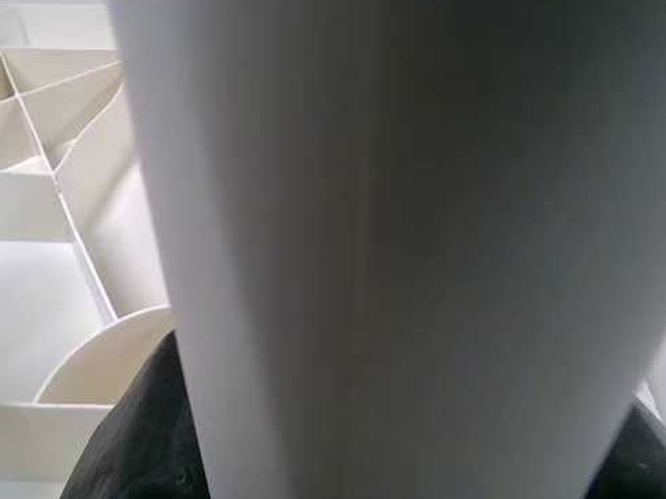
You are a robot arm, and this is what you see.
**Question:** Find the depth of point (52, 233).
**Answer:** 25.9 cm.

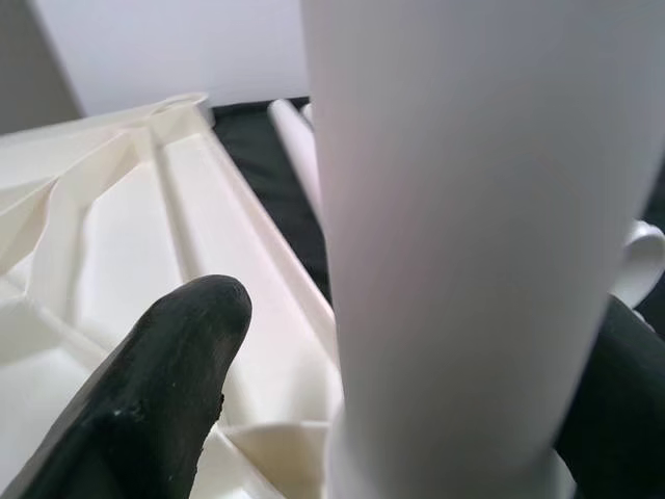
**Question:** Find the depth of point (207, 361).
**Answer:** 7.1 cm.

